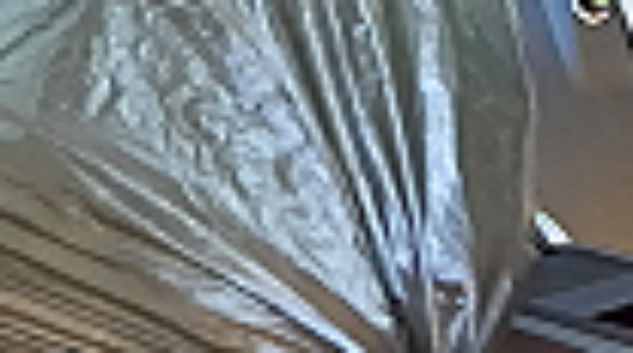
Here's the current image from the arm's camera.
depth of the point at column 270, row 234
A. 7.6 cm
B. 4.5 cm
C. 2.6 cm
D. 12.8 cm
D
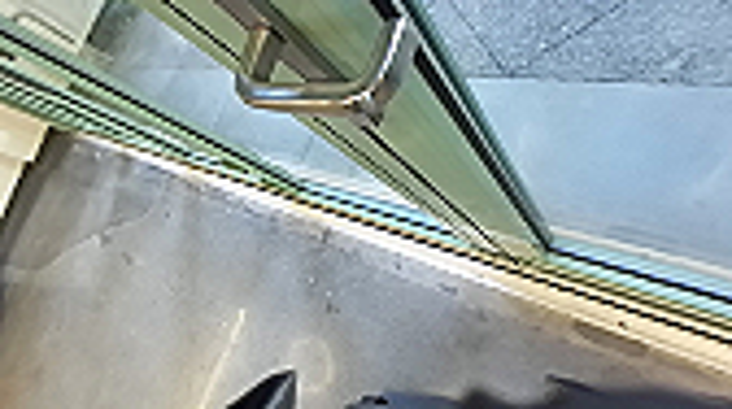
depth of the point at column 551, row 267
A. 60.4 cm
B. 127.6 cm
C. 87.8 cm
C
